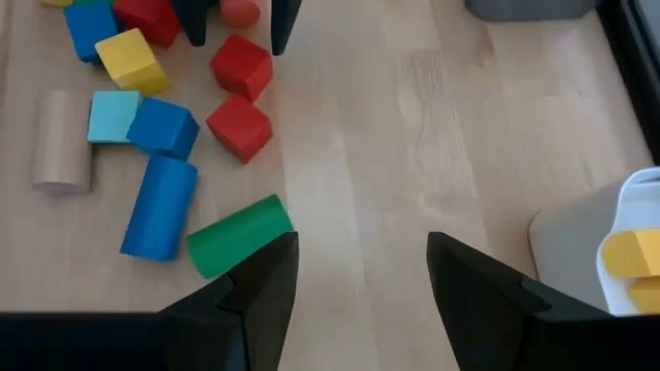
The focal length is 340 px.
Input: Drag the yellow cube at [127, 56] horizontally toward the nearest side edge of the frame. Which of its sides is at the back, left or right?
Output: right
Input: From which side of the photo should a sideways-moving cover start so that the tan cylinder at [63, 148] stays visible longer than the yellow block at [631, 247], left or right?
Output: right
Input: With the camera's leftward direction counted as positive, is the sideways correction the gripper needs to line up with the tan cylinder at [63, 148] negative or positive?
Output: positive
Input: Suppose the left side of the image were blacked out. Would the yellow block at [631, 247] be hidden?
Output: no
